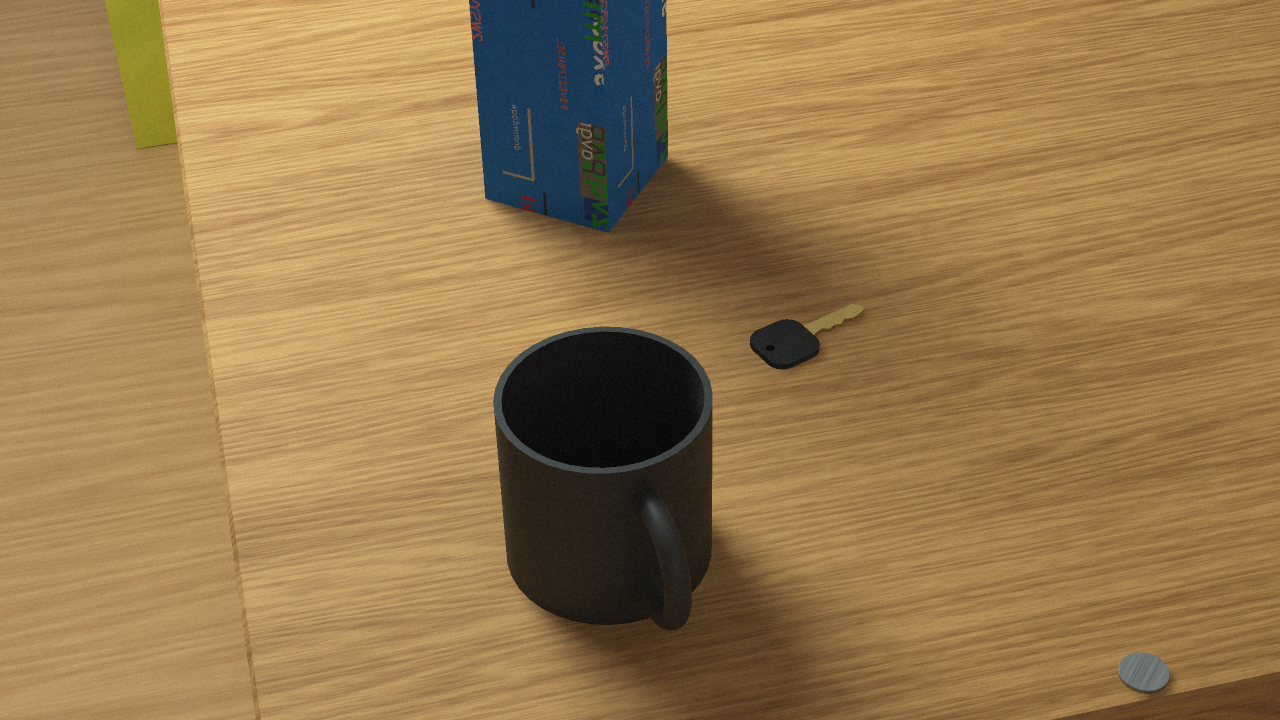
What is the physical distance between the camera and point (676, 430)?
82.5 centimetres

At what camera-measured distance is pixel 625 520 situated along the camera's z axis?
0.76 m

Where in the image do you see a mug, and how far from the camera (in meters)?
(611, 513), 0.761 meters

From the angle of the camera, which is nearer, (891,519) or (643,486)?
(643,486)

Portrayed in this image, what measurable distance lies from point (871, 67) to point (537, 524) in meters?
0.41

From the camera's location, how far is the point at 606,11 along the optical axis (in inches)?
35.86

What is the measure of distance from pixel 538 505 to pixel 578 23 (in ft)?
0.81

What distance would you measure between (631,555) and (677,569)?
0.04m

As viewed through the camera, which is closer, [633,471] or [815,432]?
[633,471]

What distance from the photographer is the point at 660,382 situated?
81.5 centimetres

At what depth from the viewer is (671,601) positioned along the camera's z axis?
2.448 feet

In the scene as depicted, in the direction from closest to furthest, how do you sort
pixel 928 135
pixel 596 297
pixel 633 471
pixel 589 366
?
pixel 633 471
pixel 589 366
pixel 596 297
pixel 928 135

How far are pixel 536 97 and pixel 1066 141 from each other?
270 mm

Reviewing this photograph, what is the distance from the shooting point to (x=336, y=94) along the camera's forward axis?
107.7cm

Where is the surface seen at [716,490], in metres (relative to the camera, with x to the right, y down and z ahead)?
(0.031, 0.053, 0.854)

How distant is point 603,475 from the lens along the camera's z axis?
2.455 feet

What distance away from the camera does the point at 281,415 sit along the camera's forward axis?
89.3cm

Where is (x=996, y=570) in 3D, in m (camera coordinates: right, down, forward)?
(0.139, 0.082, 0.818)

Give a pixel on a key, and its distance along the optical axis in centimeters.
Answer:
[797,337], 92.1 centimeters
